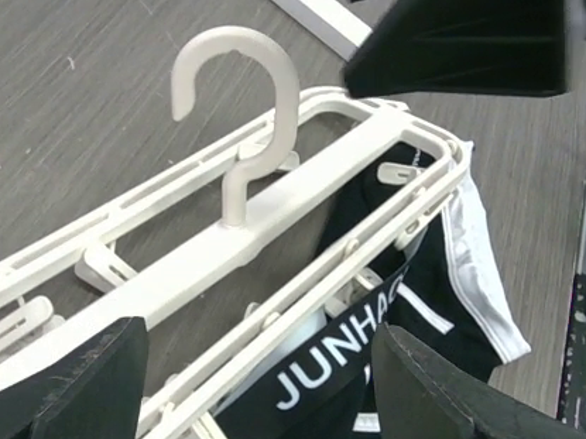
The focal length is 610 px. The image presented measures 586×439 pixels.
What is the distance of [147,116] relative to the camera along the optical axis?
43.0cm

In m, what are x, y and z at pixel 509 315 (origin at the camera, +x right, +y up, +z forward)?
(0.140, -0.063, 0.399)

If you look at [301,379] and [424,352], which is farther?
[301,379]

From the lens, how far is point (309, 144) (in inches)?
17.91

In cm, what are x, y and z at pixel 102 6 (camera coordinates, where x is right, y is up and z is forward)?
(-15.0, 16.7, 48.4)

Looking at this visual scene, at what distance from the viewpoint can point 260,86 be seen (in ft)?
1.561

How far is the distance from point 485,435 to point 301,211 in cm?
29.5

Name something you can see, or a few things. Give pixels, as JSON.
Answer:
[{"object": "hanger", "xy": [232, 239]}]

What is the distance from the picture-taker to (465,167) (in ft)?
1.333

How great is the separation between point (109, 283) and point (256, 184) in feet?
0.436

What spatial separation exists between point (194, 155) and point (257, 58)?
11.7 cm

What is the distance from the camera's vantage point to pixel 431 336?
37.8 cm

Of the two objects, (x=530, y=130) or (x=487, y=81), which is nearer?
(x=487, y=81)

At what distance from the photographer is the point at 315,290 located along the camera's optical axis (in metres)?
0.309

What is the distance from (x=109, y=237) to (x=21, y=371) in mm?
97

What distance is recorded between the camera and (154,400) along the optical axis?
0.803 feet

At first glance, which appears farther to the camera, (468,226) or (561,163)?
(561,163)

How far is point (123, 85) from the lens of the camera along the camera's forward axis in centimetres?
44.1
